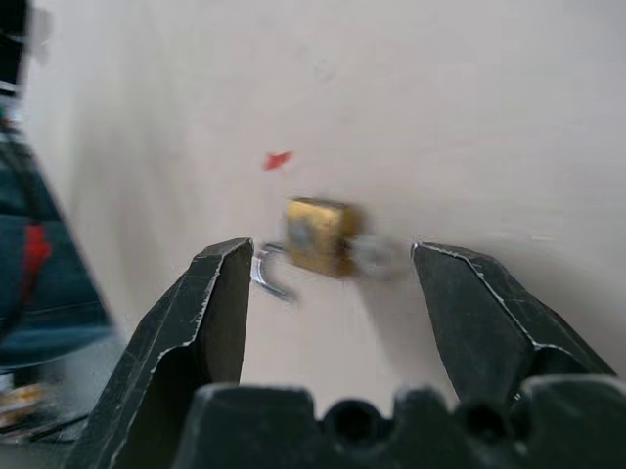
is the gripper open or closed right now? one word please open
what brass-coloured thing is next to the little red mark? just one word padlock
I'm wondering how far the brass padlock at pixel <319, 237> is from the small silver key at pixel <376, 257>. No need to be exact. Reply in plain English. Looks like 2 centimeters.
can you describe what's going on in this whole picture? two black gripper fingers reach in from the bottom over a pale, plain surface. a small gold-coloured lock with a curved silver shackle lies ahead of them, with a small red mark nearby. off to the left, past the edge of the surface, there's some blurry dark blue and red stuff.
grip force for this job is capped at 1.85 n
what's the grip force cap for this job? 1.85 n
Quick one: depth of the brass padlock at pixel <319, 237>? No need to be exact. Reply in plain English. The camera is 12 centimeters from the brass padlock at pixel <319, 237>.
